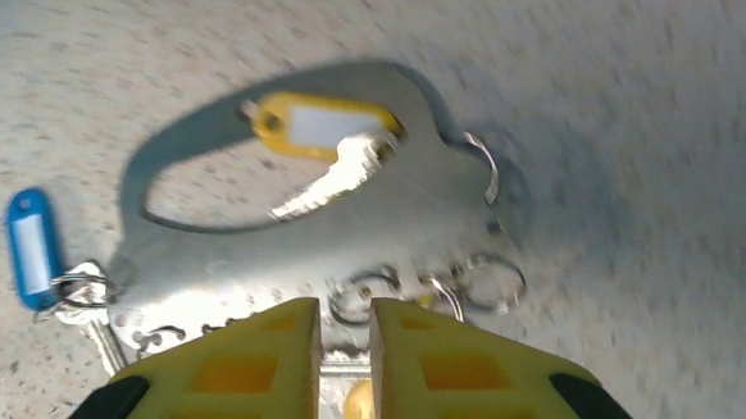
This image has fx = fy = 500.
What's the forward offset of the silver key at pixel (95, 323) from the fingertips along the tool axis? Something like 7.3 cm.
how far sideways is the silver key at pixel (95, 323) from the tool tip It comes to 9.6 cm to the left.
